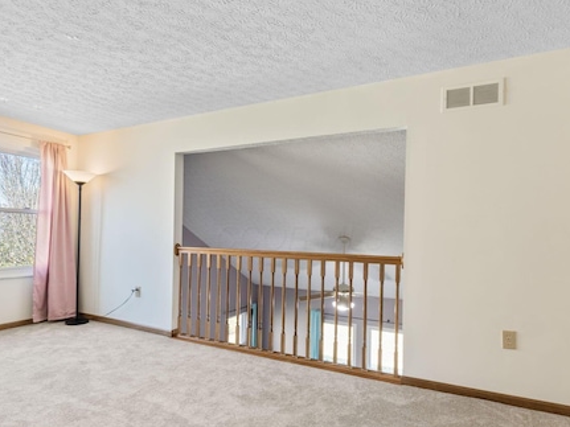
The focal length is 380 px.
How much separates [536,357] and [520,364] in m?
0.10

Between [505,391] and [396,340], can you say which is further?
[396,340]

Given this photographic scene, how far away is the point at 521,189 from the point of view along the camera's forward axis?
2.27 meters

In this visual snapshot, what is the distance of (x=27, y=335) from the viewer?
3670 millimetres

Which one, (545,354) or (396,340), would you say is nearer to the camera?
(545,354)

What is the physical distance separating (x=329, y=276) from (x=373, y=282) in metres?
0.84

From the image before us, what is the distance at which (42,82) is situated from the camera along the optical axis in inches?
115

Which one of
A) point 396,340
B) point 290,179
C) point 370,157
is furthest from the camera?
point 290,179

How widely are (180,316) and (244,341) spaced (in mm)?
3729

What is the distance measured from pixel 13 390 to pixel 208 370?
1.21 metres

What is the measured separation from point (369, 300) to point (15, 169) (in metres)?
5.43

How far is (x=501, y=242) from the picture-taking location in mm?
2303

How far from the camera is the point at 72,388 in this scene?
2449mm

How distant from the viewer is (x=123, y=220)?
13.6 feet

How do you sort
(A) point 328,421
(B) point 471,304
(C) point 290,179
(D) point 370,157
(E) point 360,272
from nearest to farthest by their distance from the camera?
(A) point 328,421, (B) point 471,304, (D) point 370,157, (C) point 290,179, (E) point 360,272

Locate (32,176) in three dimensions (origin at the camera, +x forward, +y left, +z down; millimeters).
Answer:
(4214, 2706, -386)

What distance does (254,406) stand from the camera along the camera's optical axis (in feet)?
7.15

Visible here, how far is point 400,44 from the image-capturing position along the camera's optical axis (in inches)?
87.4

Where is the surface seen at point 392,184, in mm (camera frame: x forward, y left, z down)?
(3948, -1133, -299)

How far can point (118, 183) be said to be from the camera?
4207mm

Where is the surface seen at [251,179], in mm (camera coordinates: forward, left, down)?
(4753, 400, -417)

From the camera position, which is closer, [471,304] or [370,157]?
[471,304]

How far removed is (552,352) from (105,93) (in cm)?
363
